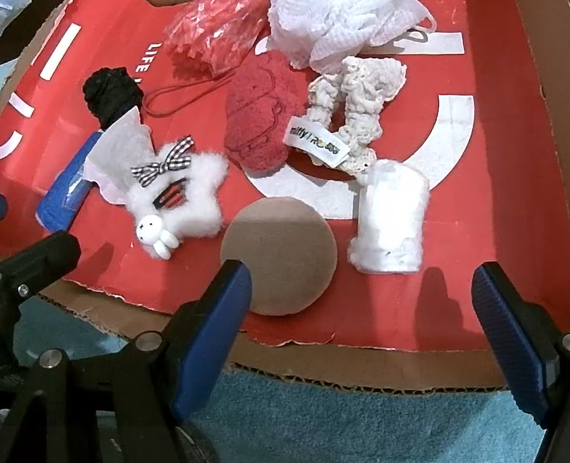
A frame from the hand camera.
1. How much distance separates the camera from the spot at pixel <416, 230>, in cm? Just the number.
14.0
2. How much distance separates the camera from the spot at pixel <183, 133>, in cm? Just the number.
21.2
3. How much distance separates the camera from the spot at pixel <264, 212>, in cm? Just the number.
17.1
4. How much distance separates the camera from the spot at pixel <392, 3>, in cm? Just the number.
15.1
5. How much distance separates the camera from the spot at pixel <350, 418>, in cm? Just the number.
14.0
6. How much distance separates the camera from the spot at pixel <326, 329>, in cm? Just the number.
15.0
